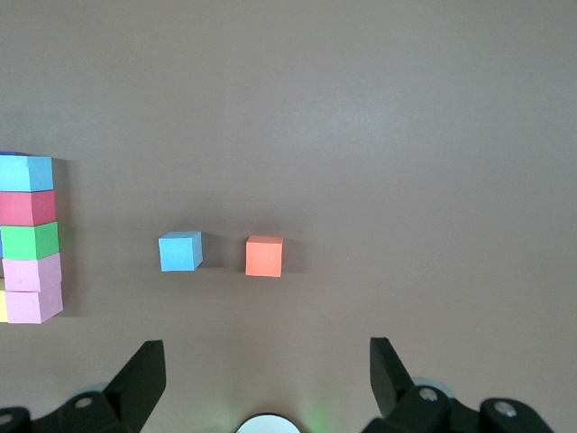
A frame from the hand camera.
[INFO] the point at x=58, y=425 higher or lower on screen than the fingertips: lower
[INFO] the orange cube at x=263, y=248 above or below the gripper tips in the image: above
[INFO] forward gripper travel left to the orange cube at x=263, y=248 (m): 0.439
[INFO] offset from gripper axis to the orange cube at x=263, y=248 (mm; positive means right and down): (-32, 44)
